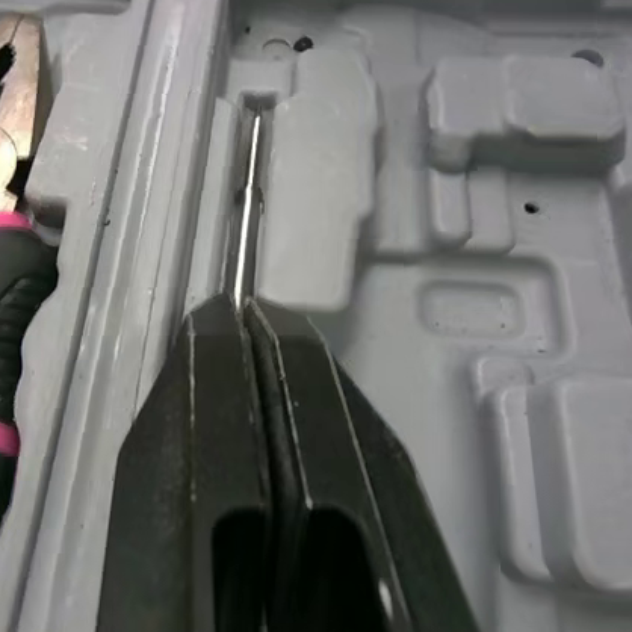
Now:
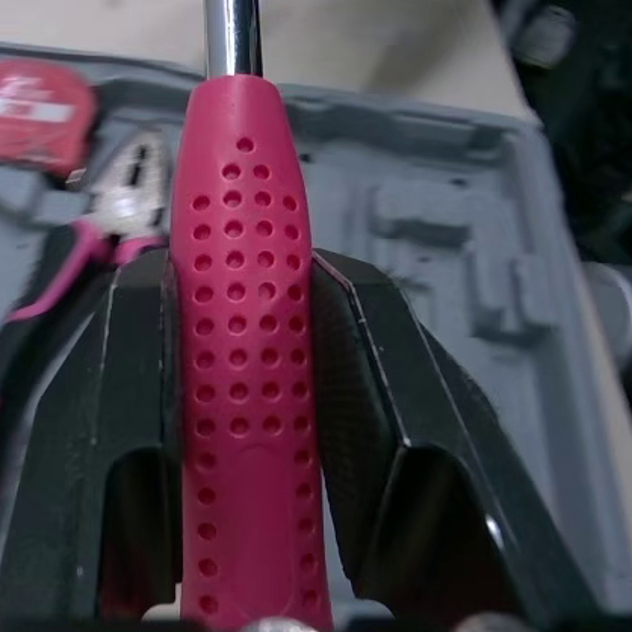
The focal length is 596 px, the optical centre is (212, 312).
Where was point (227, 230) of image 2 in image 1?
moved
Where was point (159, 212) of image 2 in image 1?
[22, 166]
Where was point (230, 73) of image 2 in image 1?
out of view
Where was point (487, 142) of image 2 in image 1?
out of view
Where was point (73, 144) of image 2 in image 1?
out of view
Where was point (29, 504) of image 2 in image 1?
on the gripper
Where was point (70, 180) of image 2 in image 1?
out of view
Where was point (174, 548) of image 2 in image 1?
on the gripper
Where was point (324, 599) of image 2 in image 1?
out of view
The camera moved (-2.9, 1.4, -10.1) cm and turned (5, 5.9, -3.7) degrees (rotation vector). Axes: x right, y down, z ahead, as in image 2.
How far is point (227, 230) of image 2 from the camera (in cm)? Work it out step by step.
Same point in image 1: it moved, so can't triangulate
Depth ≈ 8.8 cm
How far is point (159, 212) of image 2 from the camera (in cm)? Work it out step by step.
Same point in image 1: (22, 166)
Lens distortion: small
Without the rotation = (22, 166) rotated by (-5, -5.9, 3.7) degrees = (-35, 202)
Shift in x = -35 - 159 = -194 px
Pixels from centre = -35 - 212 = -247 px
Depth = (focal length · move right - pixels from centre · move ahead) / shift = (596 · (-2.9) - (-247) · (-10.1)) / (-194) = (-1728.4 - 2494.7) / (-194) = -4223.1 / (-194) = 21.8 cm
